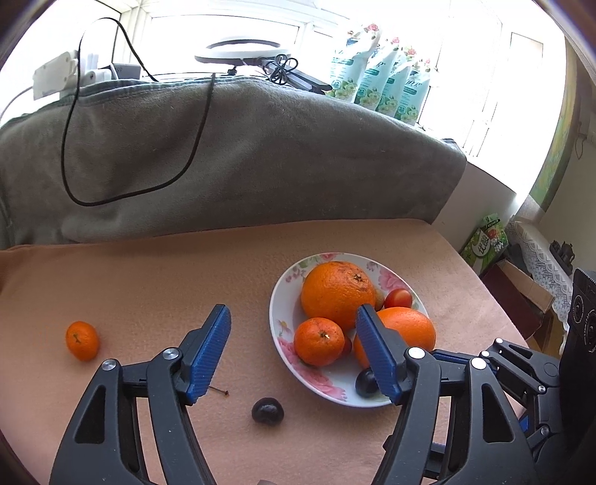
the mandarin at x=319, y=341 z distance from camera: 163 millimeters
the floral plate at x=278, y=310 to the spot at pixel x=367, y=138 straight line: 237 millimeters
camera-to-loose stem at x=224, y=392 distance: 158 millimeters
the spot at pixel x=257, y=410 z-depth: 141 millimeters
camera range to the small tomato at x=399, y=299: 225 millimeters
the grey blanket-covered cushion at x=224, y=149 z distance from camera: 214 millimeters
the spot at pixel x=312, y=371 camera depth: 170 millimeters
